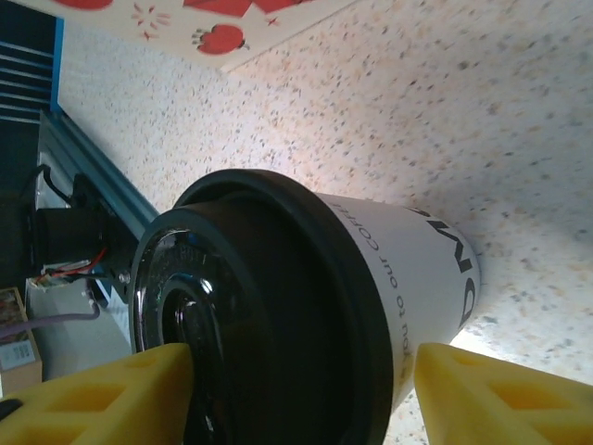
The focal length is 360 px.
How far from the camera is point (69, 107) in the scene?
0.51m

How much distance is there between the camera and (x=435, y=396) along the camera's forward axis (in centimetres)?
8.1

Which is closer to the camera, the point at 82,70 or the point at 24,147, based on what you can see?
the point at 82,70

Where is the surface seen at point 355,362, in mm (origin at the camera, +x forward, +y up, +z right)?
(68, -25, 11)

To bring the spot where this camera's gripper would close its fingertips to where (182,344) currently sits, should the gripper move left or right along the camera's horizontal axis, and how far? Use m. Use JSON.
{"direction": "left", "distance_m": 0.030}

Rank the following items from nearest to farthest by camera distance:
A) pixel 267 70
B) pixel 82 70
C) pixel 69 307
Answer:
pixel 267 70
pixel 82 70
pixel 69 307

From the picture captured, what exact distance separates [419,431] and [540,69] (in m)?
0.17

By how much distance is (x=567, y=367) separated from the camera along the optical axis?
138 mm

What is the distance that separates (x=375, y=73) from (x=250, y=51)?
9.7 cm

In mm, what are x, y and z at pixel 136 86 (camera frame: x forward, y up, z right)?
(363, 141, -163)

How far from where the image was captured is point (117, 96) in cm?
39.5

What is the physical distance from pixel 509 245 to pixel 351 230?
10.0 cm

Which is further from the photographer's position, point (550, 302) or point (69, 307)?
point (69, 307)

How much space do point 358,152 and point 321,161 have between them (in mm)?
25

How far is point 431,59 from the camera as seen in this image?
0.17 metres

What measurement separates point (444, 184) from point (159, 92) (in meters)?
0.28

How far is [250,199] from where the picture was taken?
0.09 metres

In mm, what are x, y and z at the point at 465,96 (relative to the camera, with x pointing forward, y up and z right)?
(156, 56, 73)

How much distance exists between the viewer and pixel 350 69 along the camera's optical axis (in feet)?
0.64

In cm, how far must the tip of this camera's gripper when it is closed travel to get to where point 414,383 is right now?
3.0

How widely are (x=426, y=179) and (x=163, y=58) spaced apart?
0.27 m

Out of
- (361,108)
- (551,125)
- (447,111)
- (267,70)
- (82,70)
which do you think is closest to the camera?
(551,125)

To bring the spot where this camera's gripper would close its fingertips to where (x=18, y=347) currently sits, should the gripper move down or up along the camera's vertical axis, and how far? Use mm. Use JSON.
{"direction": "down", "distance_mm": 182}

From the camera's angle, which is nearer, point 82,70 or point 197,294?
point 197,294

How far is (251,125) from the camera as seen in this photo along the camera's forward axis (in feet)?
0.82

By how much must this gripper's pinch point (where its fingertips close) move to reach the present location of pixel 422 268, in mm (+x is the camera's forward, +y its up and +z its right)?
(6, 23, 32)

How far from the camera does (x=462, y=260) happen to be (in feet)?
0.45
